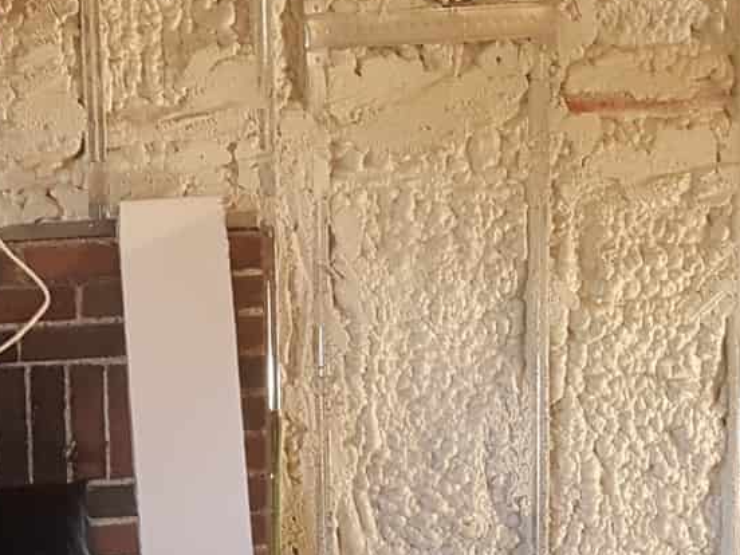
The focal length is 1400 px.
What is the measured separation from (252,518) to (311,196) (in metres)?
0.53

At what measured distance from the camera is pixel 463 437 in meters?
2.39

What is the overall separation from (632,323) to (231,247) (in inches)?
27.7

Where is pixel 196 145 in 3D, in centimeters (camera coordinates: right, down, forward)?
(-28, -21, 219)

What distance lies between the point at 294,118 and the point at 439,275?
356 mm

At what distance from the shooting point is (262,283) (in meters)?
2.24

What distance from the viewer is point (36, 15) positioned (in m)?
2.09

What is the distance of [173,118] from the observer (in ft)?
7.12

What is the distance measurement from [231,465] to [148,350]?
0.72 ft

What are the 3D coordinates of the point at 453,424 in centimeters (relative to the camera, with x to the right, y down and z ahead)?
(13, 24, 238)

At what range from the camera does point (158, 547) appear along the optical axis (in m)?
2.12

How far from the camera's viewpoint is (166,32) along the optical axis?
7.07ft

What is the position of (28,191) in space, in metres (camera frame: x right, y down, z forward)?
(-0.53, -0.13, 2.12)

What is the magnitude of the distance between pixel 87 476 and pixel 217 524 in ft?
0.72

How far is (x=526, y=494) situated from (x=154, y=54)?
96 centimetres

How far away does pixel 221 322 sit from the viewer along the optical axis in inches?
84.4

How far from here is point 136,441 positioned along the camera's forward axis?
82.8 inches

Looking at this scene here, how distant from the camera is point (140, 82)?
84.7 inches
